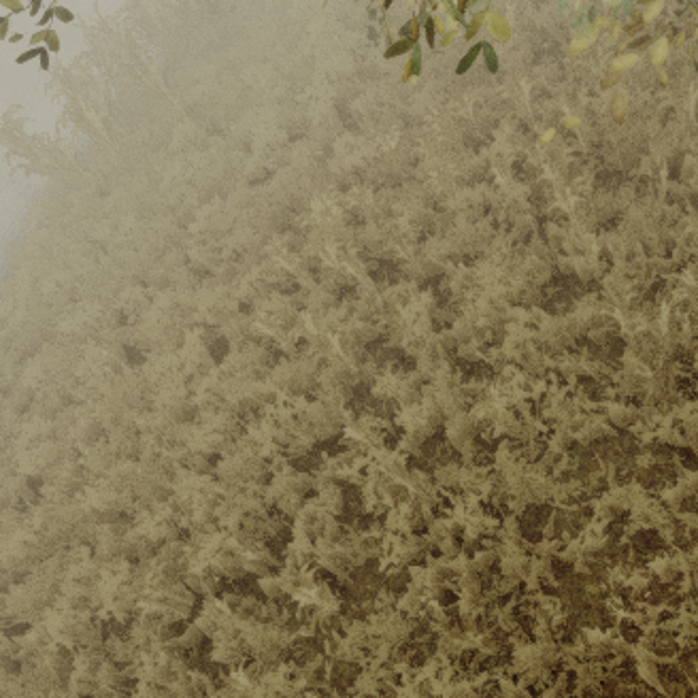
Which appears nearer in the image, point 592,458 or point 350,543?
point 592,458

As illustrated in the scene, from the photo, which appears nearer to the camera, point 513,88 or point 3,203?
point 513,88

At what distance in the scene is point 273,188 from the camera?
30.6ft

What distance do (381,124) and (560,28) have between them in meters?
2.56

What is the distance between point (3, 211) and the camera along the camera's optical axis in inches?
608

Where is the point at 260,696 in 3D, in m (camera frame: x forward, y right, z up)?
(5.34, -0.69, -2.66)

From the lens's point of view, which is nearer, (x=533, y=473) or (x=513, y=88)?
(x=533, y=473)

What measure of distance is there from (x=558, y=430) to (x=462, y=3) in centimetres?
396

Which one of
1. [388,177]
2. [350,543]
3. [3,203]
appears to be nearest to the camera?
[350,543]

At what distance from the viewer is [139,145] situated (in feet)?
39.0

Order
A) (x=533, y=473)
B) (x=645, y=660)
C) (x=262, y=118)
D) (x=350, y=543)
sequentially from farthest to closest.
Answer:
(x=262, y=118)
(x=350, y=543)
(x=533, y=473)
(x=645, y=660)

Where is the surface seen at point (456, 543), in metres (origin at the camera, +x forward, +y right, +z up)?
(5.59, 0.85, -1.55)

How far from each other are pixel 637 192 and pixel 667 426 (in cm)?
287

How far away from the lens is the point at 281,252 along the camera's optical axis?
794 centimetres

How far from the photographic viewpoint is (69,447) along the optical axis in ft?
28.1

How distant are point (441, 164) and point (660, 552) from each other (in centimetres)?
441

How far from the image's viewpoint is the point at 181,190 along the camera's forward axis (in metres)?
10.3

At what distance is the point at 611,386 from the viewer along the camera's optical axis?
5790mm

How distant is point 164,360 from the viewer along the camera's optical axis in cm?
838

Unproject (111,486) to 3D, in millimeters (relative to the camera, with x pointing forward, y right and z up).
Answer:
(7751, -2728, -1552)

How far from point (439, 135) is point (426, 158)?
803mm

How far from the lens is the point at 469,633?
4.62 metres

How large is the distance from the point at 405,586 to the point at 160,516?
2.89 metres
